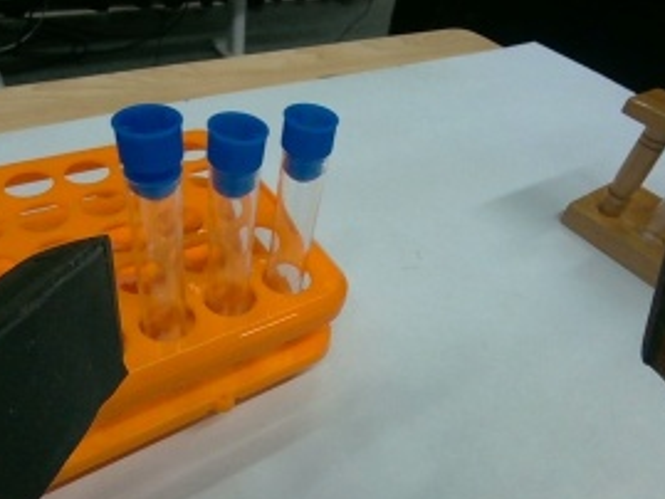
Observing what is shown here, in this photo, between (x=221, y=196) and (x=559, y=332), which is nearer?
(x=221, y=196)

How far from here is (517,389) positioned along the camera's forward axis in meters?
0.235

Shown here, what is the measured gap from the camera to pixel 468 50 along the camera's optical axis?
58.7cm

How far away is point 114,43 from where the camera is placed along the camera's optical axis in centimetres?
178.0

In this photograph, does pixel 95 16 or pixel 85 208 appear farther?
pixel 95 16

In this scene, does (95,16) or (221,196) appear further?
(95,16)

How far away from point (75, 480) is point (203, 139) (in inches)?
5.96

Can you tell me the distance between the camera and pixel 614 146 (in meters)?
0.424

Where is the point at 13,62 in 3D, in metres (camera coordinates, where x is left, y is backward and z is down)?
(0.959, -1.580, -0.561)

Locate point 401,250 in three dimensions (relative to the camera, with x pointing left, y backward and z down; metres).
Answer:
(-0.037, -0.291, 0.001)

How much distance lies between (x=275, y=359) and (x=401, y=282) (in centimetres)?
9.5

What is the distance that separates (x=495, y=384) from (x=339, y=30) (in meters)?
2.174

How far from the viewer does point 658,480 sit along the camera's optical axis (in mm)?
213

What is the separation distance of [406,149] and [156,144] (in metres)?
0.268

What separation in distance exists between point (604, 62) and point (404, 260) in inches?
37.33

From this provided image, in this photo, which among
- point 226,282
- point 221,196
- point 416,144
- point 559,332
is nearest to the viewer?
point 221,196

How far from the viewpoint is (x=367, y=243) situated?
11.44 inches

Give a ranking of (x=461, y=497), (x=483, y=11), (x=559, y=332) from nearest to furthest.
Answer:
1. (x=461, y=497)
2. (x=559, y=332)
3. (x=483, y=11)

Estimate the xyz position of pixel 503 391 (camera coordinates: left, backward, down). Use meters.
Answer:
(-0.074, -0.233, 0.061)

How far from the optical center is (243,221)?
158 millimetres

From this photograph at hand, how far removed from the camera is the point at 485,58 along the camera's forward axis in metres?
0.526

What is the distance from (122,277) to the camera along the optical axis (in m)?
0.189

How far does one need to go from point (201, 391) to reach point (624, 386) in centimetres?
18.8
